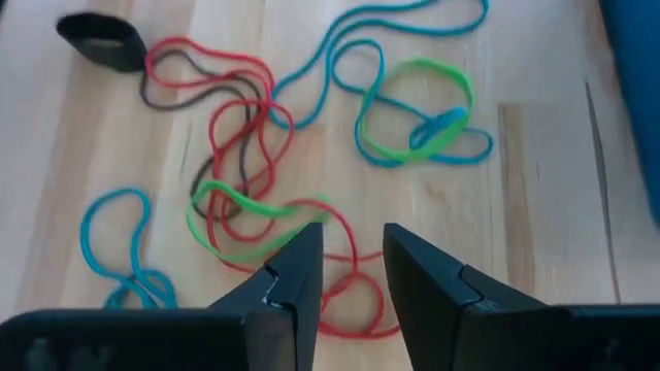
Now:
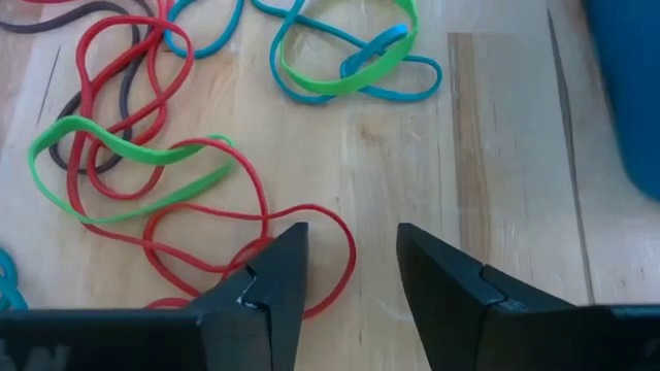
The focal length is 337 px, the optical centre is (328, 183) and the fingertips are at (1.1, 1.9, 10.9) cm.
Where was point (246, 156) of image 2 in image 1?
[337, 208]
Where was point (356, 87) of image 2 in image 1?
[423, 155]
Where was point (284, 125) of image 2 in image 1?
[364, 183]
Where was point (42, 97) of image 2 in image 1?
[182, 160]
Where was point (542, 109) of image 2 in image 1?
[580, 167]
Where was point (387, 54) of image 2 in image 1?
[448, 128]
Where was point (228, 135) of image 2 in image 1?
[322, 193]
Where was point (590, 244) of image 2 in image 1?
[621, 282]
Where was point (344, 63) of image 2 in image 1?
[413, 134]
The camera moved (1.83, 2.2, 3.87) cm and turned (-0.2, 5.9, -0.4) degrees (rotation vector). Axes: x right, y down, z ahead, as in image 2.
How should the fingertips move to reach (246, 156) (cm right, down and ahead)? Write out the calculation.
Match in image 1: (337, 208)
Lens distortion: small
Without the rotation = (337, 208) rotated by (0.2, -5.9, 0.4) degrees = (302, 207)
Parallax in x = 302 - 246 = 56 px
Pixels from centre = 302 - 328 = -26 px
Depth = (focal length * move right - pixels from centre * move ahead) / parallax = (337 * 1.83 - (-26) * 3.87) / 56 = (616.71 - (-100.62)) / 56 = 717.33 / 56 = 12.8 cm
Right of the camera = (x - centre x) * depth / focal length = (246 - 328) * 12.8 / 337 = -3.1 cm
Down from the camera = (y - centre y) * depth / focal length = (156 - 183) * 12.8 / 337 = -1.0 cm
From the fingertips = (right, down, depth) - fingertips = (-3.1, -1.0, 12.8) - (1.1, 1.9, 10.9) = (-4.2, -2.9, 1.9) cm
Between the fingers? no
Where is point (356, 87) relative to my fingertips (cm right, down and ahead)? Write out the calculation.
Match in image 1: (423, 155)
Lens distortion: small
Without the rotation = (423, 155) rotated by (0.2, -5.9, 0.4) degrees = (387, 155)
Parallax in y = 155 - 87 = 68 px
Pixels from centre = 155 - 183 = -28 px
Depth = (focal length * move down - pixels from centre * move ahead) / parallax = (337 * 2.2 - (-28) * 3.87) / 68 = (741.4 - (-108.36)) / 68 = 849.76 / 68 = 12.5 cm
Right of the camera = (x - centre x) * depth / focal length = (356 - 328) * 12.5 / 337 = 1.0 cm
Down from the camera = (y - centre y) * depth / focal length = (87 - 183) * 12.5 / 337 = -3.6 cm
From the fingertips = (right, down, depth) - fingertips = (1.0, -3.6, 12.5) - (1.1, 1.9, 10.9) = (-0.1, -5.5, 1.6) cm
Between the fingers? no
